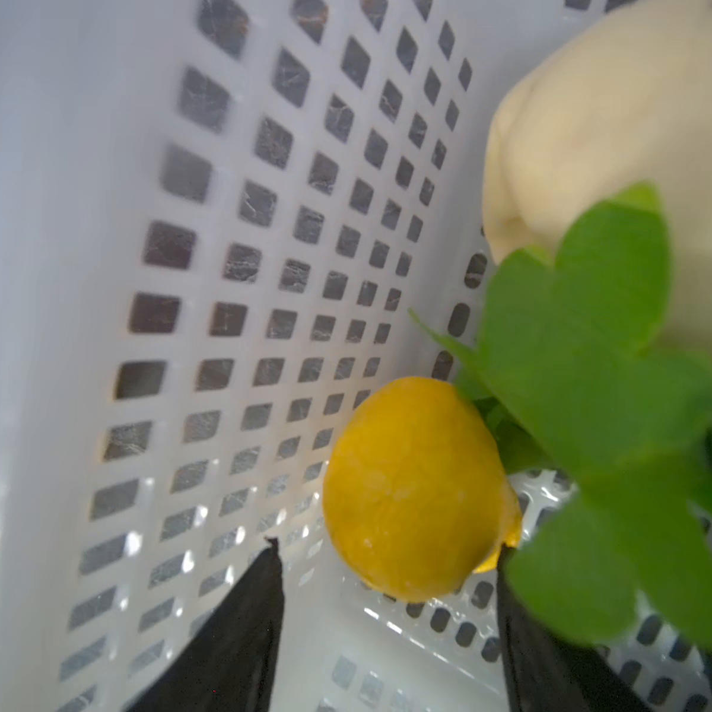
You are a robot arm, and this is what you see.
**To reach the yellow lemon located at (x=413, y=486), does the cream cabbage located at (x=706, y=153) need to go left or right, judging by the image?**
left

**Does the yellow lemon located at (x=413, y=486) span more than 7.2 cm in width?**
no

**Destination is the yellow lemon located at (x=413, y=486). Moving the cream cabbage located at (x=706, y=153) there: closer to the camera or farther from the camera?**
farther

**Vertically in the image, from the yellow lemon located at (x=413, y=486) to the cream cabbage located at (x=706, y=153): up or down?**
up

